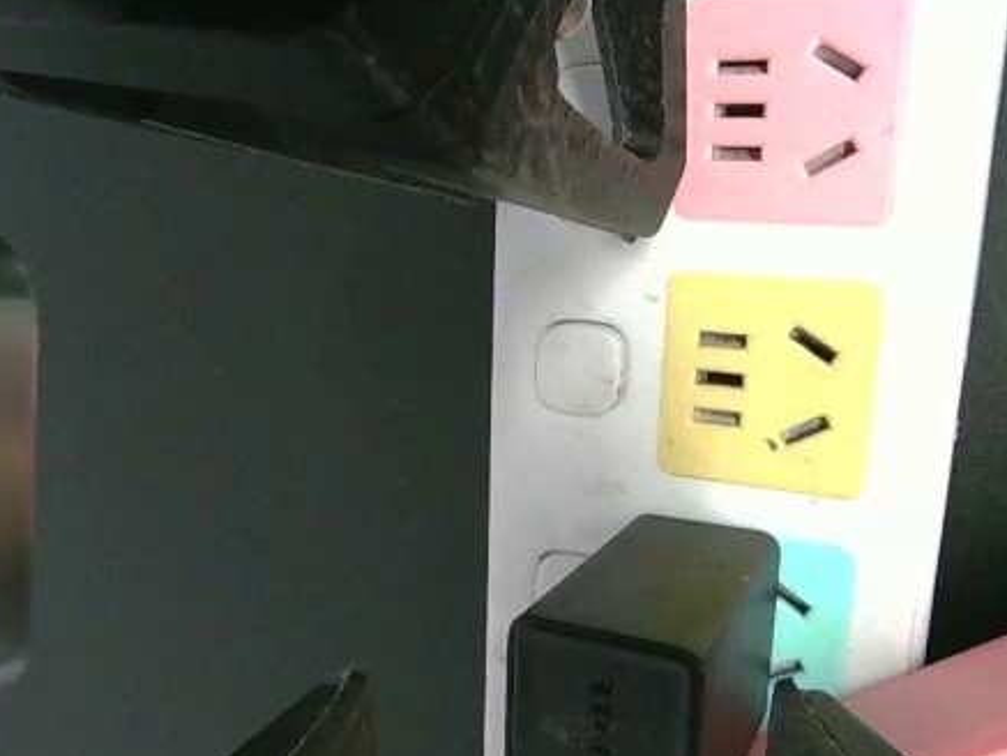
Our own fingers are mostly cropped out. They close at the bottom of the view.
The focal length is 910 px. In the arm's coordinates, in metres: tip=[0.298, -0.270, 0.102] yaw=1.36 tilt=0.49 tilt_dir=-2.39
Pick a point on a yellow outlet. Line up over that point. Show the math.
Yellow outlet: at (773, 358)
Where the gripper would land: (619, 682)
Offset right in the picture ≈ 0.007 m
Offset up in the picture ≈ 0.035 m
Picture right, in the arm's axes = (cos(yaw), sin(yaw)) = (cos(1.36), sin(1.36)) = (0.209, 0.978)
Picture up, in the arm's axes = (-sin(yaw), cos(yaw)) = (-0.978, 0.209)
Move = offset right * picture right + offset up * picture up = 0.007 * (0.209, 0.978) + 0.035 * (-0.978, 0.209) = (-0.033, 0.014) m
Goal = tip + move = (0.298, -0.270) + (-0.033, 0.014) = (0.265, -0.256) m
Length of the move = sqrt((-0.033)^2 + 0.014^2) = 0.036 m
Already lined up (within 0.02 m)? 0.036 >= 0.02, so no
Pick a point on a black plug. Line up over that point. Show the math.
Black plug: at (639, 664)
Where the gripper would land: (619, 682)
Offset right in the picture ≈ 0.003 m
Offset up in the picture ≈ 0.003 m
Picture right, in the arm's axes = (cos(yaw), sin(yaw)) = (cos(1.36), sin(1.36)) = (0.209, 0.978)
Picture up, in the arm's axes = (-sin(yaw), cos(yaw)) = (-0.978, 0.209)
Move = offset right * picture right + offset up * picture up = 0.003 * (0.209, 0.978) + 0.003 * (-0.978, 0.209) = (-0.002, 0.004) m
Goal = tip + move = (0.298, -0.270) + (-0.002, 0.004) = (0.296, -0.266) m
Length of the move = sqrt((-0.002)^2 + 0.004^2) = 0.004 m
Already lined up (within 0.02 m)? 0.004 < 0.02, so yes
